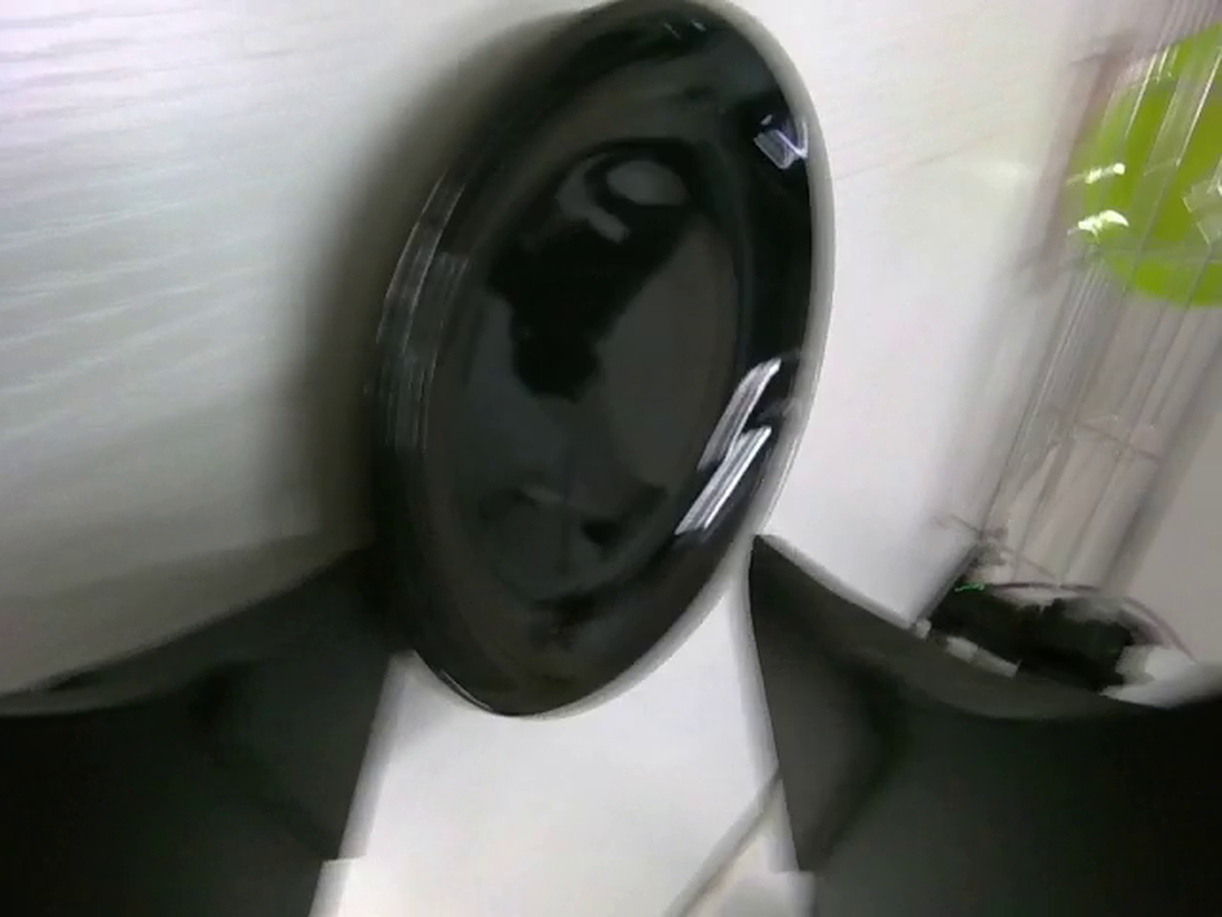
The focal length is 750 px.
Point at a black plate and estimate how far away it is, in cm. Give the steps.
Location: (600, 339)
Opposite edges: (424, 655), (758, 52)
Apparent span = sqrt((758 - 424)^2 + (655 - 52)^2) = 689 px
Actual span ≈ 13.0 cm
Depth = focal length * actual span / apparent span = 750 * 13.0 / 689 = 14.2 cm
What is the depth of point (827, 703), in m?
0.093
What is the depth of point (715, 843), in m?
0.436
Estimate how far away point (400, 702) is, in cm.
16.8
